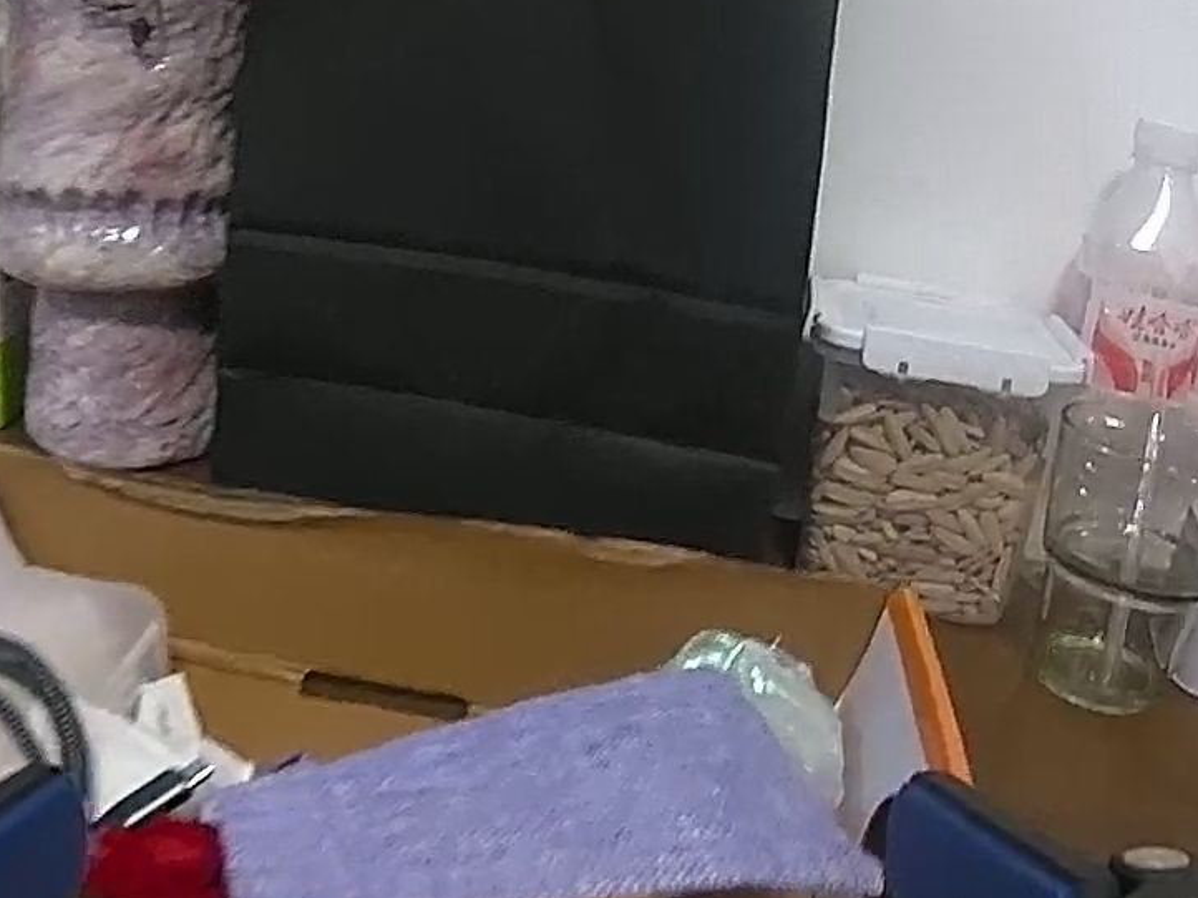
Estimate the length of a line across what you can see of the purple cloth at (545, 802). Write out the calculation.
True size ≈ 13.9 cm
Opposite edges: (219, 832), (806, 779)
Size in the image = sqrt((806 - 219)^2 + (832 - 779)^2) = 589 px
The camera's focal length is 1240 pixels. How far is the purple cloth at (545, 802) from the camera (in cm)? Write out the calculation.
Distance = focal length * true size / size in the image = 1240 * 13.9 / 589 = 29.3 cm
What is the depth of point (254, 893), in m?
0.235
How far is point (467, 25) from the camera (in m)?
0.483
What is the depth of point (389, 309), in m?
0.529
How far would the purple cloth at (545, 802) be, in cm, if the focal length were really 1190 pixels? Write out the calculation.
Distance = focal length * true size / size in the image = 1190 * 13.9 / 589 = 28.1 cm
